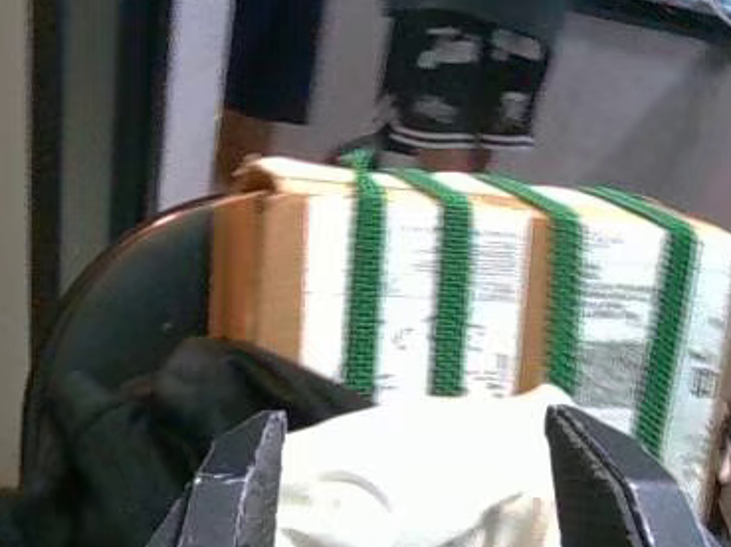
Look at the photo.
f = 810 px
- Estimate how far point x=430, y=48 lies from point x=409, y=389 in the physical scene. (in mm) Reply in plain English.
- 811 mm
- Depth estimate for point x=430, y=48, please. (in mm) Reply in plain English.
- Around 1092 mm.
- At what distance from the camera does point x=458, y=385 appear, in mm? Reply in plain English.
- Point x=458, y=385 sits about 367 mm away.
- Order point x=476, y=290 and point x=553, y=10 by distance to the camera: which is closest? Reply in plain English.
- The nearer one is point x=476, y=290.
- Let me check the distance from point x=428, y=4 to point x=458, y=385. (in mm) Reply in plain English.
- approx 808 mm
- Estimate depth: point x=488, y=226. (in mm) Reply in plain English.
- About 367 mm from the camera.
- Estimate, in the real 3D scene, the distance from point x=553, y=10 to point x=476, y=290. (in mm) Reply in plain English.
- I get 842 mm.
